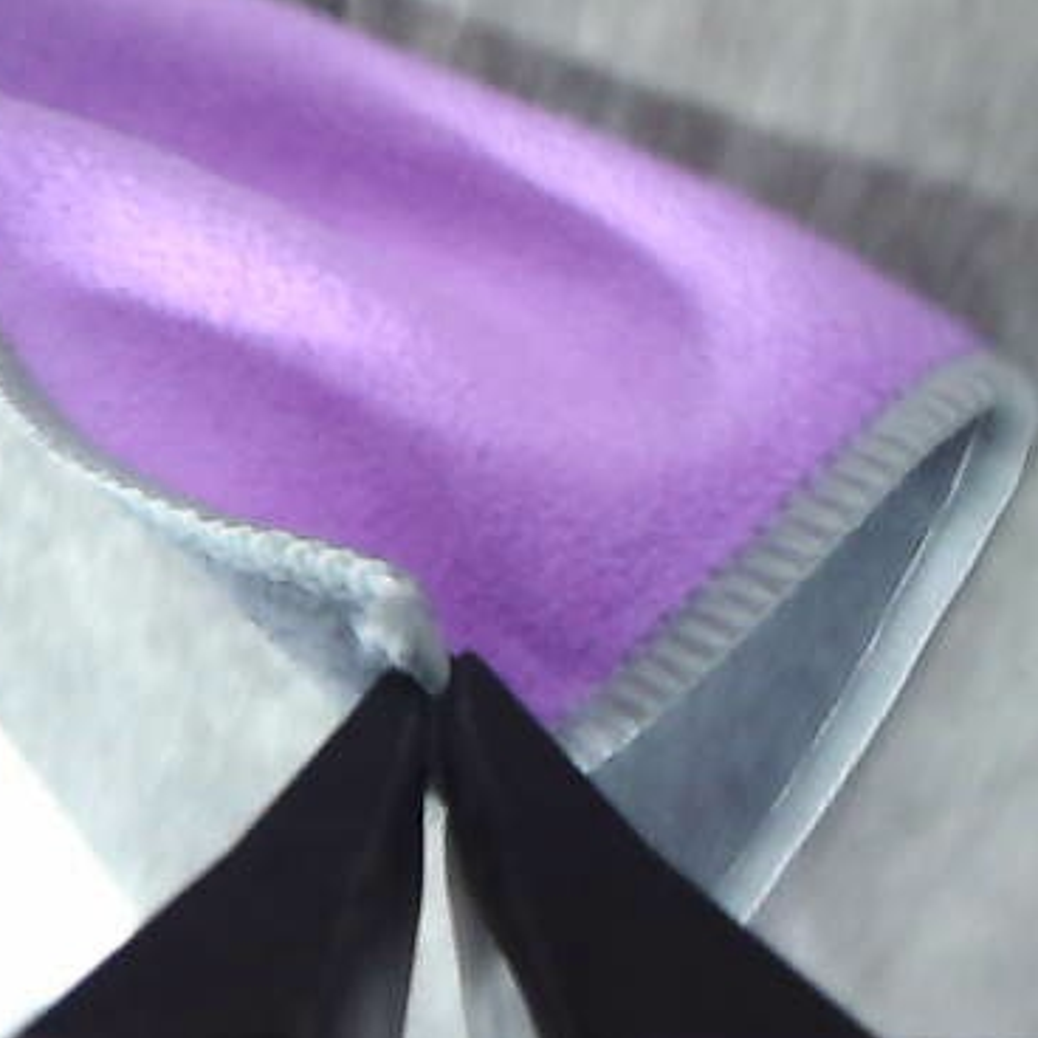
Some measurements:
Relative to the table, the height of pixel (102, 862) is 0.0 cm.
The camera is 14.4 cm above the table.
